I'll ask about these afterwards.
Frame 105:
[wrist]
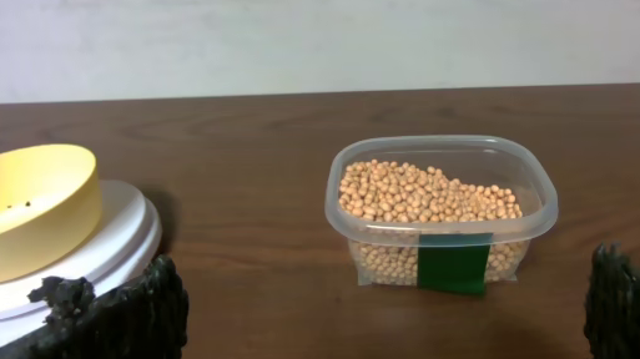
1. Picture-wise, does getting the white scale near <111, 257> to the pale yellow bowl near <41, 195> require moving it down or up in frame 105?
up
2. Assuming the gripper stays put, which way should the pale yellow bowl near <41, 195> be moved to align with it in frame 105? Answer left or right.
right
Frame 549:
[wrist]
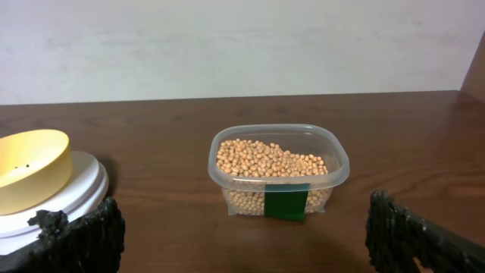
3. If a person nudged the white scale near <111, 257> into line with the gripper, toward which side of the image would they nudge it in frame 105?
right
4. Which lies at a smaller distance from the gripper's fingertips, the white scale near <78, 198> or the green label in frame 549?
the green label
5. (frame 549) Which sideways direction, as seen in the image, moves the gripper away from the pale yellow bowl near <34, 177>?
right
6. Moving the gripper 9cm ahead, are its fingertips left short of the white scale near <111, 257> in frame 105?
yes
